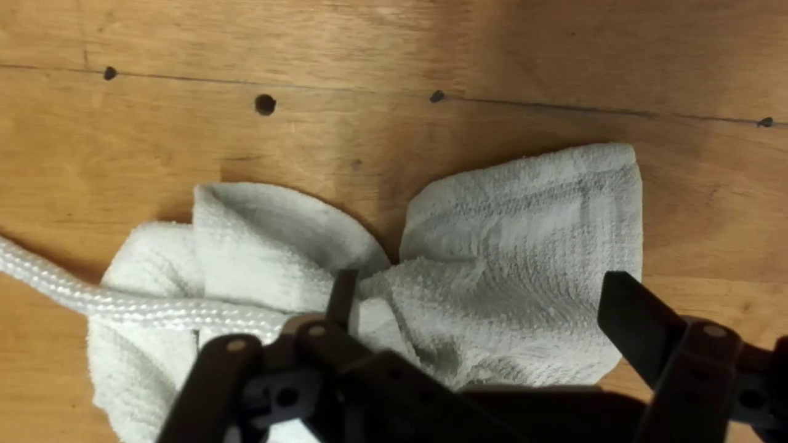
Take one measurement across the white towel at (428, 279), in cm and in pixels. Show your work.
True size: about 26.0 cm
Edge pixels: (89, 325), (641, 251)
Size in pixels = sqrt((641 - 89)^2 + (325 - 251)^2) = 557 px
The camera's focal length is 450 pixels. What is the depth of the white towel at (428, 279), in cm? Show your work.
Depth = focal length * true size / size in pixels = 450 * 26.0 / 557 = 21.0 cm
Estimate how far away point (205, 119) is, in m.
0.21
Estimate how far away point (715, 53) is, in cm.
18.9
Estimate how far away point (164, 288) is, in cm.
20.8
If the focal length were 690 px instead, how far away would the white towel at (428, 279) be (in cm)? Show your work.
Depth = focal length * true size / size in pixels = 690 * 26.0 / 557 = 32.2 cm
